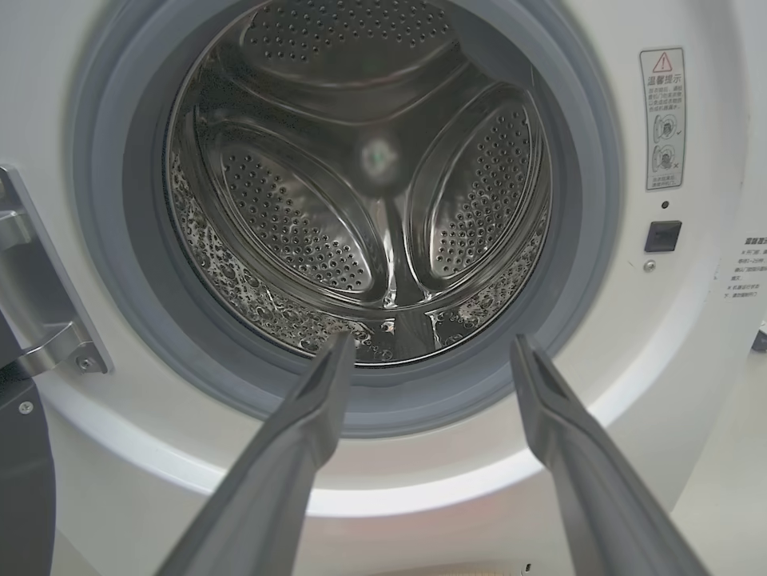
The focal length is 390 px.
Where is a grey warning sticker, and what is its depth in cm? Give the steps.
Location: (660, 61)
Edge pixels: (661, 48), (668, 187)
Apparent size = √((668 − 661)² + (187 − 48)²) = 139 px
Physical size ≈ 6.7 cm
Depth = focal length × physical size ÷ apparent size = 390 × 6.7 ÷ 139 = 18.8 cm
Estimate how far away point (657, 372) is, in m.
0.261
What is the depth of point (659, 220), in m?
0.218
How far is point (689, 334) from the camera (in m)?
0.245
